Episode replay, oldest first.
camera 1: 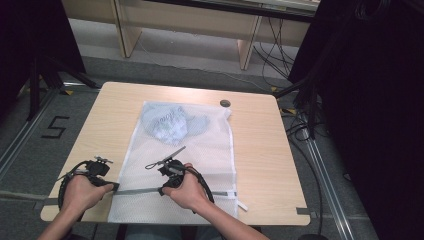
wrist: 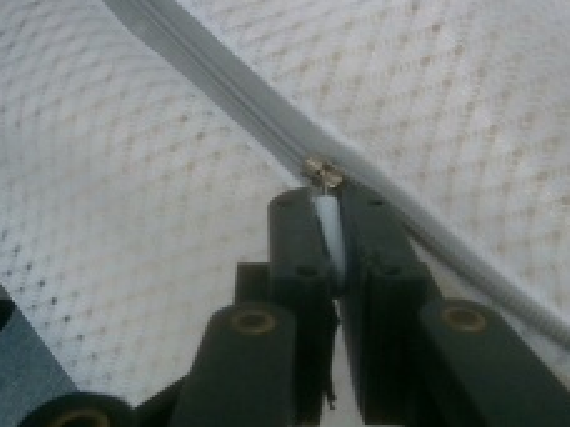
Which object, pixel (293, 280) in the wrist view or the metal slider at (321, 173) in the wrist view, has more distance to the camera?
metal slider at (321, 173) in the wrist view
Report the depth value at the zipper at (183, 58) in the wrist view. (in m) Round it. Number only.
0.16
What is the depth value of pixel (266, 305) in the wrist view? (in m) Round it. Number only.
0.07
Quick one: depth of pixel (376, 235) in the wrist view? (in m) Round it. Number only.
0.09
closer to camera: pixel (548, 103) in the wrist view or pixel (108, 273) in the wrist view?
pixel (548, 103) in the wrist view
